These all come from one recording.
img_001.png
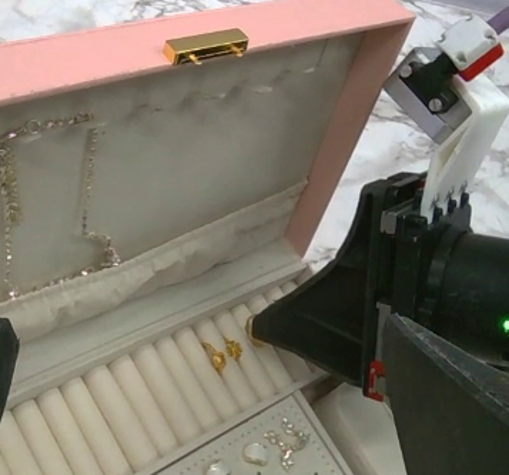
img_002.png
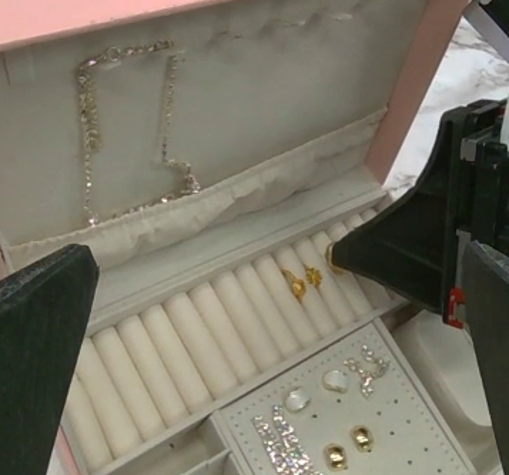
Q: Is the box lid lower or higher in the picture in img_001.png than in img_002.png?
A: lower
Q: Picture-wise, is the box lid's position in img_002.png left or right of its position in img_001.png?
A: right
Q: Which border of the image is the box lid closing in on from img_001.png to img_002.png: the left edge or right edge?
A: right edge
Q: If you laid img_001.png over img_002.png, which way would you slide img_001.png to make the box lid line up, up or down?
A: up
